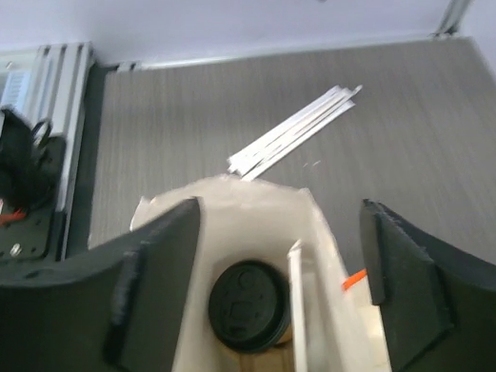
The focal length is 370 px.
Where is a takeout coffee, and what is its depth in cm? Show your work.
Location: (251, 303)
Opposite edges: (214, 331), (289, 326)
Size in pixels = √((289 − 214)² + (331 − 326)²) = 75 px
True size ≈ 7.2 cm
Distance from the camera = focal length × true size / size in pixels = 370 × 7.2 / 75 = 35.5 cm
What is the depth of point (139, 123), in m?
0.610
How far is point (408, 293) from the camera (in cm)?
9.9
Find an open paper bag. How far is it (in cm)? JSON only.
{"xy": [222, 193], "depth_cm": 26.3}
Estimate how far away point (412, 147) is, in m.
0.598
